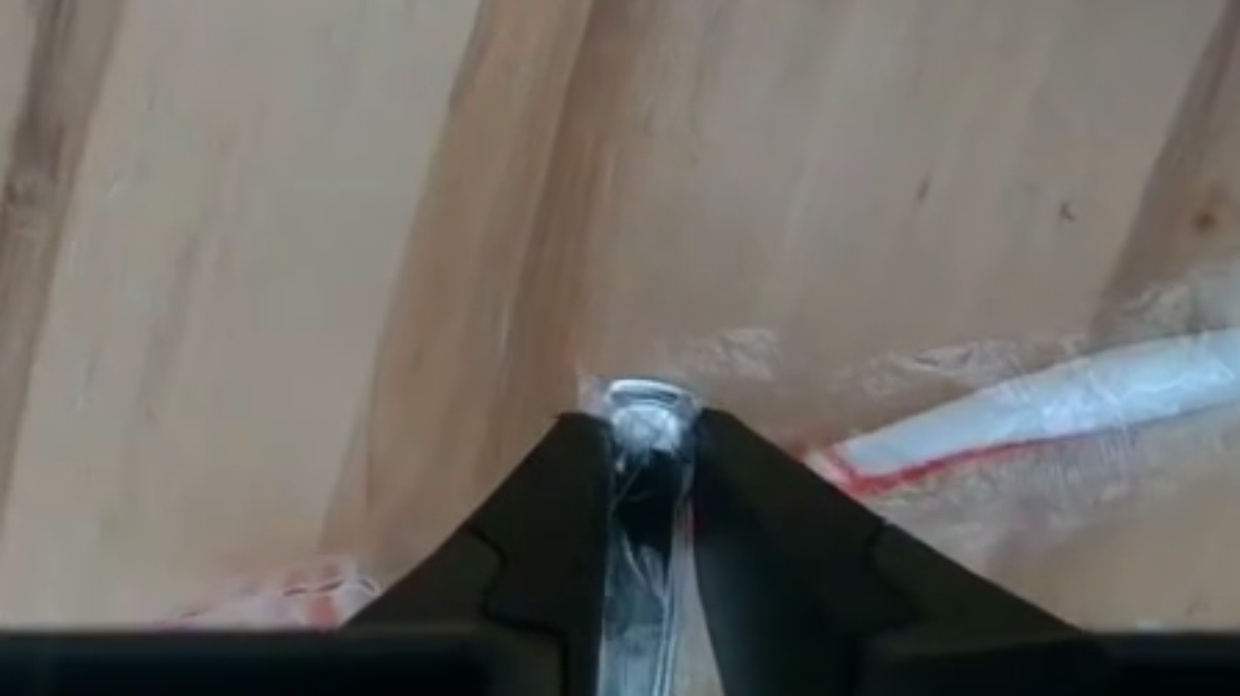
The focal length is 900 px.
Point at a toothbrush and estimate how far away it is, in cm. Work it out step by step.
Position in the image: (1166, 378)
Opposite edges: (1046, 369), (1063, 436)
Size in pixels = sqrt((1063 - 1046)^2 + (436 - 369)^2) = 69 px
Physical size ≈ 1.0 cm
Depth = focal length * physical size / size in pixels = 900 * 1.0 / 69 = 13.0 cm
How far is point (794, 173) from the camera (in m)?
0.119
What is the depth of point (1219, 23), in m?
0.116
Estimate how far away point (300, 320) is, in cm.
12.1
